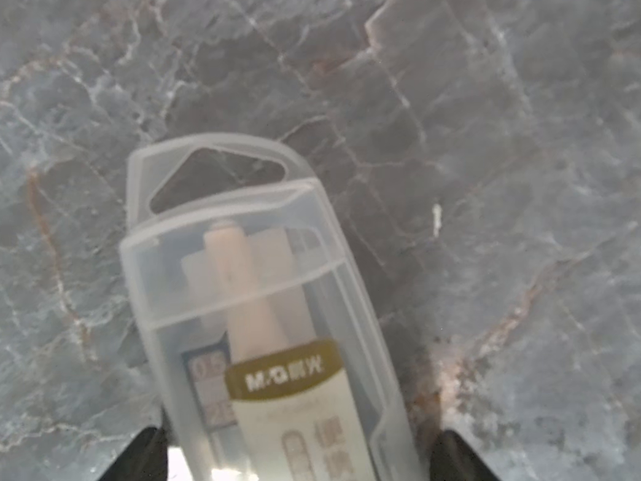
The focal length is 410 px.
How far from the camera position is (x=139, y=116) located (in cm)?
8.4

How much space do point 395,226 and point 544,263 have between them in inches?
1.32

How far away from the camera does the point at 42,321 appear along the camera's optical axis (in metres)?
0.094

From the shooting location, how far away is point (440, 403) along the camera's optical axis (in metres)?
0.100

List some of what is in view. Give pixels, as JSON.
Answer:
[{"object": "pen case", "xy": [247, 291]}]

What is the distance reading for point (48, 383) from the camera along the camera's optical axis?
97 mm

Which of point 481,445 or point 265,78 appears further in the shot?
point 481,445

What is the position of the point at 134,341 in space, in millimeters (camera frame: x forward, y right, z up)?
(95, -43, -22)

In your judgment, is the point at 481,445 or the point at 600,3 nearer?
the point at 600,3

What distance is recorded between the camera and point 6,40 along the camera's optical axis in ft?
0.260

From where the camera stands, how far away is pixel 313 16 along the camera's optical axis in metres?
0.080

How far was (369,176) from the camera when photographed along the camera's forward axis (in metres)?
0.087

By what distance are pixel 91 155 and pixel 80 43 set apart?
2.1 centimetres

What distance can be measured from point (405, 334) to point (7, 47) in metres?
0.102

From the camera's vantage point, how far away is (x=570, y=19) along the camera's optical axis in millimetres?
81

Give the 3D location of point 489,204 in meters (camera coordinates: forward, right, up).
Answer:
(0.089, 0.036, 0.007)

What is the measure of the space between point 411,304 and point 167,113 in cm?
6.5
